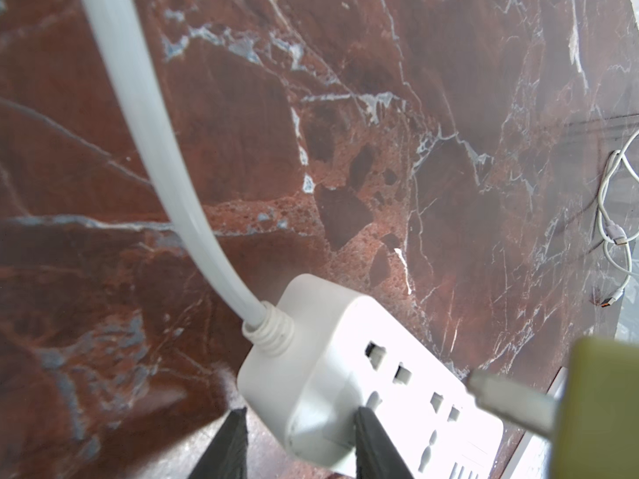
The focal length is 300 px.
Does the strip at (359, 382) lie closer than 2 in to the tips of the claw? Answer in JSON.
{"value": true}
